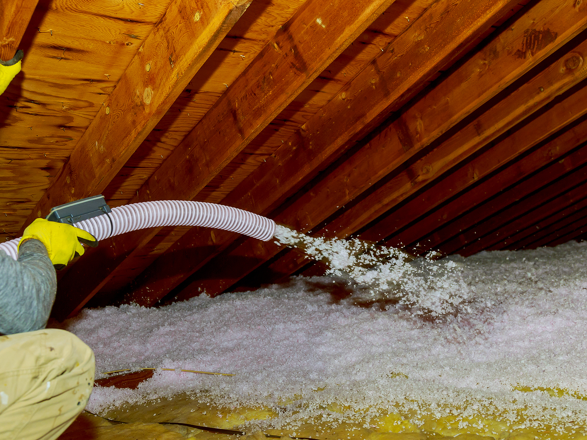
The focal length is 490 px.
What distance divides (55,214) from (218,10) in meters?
0.71

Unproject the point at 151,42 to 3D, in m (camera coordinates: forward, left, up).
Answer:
(1.41, 0.40, 0.50)

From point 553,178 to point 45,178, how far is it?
283 cm

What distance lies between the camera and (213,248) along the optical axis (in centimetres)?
271

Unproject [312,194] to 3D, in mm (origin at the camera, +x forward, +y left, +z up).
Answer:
(2553, -102, 131)

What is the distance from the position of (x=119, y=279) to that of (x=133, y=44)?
2051 mm

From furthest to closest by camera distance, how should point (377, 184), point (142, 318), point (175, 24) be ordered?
point (142, 318), point (377, 184), point (175, 24)

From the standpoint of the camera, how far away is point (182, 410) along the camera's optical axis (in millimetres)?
1860

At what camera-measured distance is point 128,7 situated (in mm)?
1295

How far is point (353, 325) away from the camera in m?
2.54

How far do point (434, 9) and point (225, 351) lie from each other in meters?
1.78

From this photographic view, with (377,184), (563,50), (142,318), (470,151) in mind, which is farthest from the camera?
(142,318)

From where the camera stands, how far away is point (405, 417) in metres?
1.58

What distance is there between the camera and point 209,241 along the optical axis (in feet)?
8.77

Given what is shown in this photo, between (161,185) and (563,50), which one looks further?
(161,185)

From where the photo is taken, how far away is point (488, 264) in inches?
142

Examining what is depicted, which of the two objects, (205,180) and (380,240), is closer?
(205,180)

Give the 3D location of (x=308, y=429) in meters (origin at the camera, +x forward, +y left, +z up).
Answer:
(1.58, -0.05, -0.67)

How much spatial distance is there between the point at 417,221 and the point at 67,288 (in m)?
2.29

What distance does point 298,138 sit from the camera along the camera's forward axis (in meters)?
2.10

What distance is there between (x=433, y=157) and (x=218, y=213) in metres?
1.12

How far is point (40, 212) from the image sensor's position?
2132 mm

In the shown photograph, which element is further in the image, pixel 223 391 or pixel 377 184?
pixel 377 184
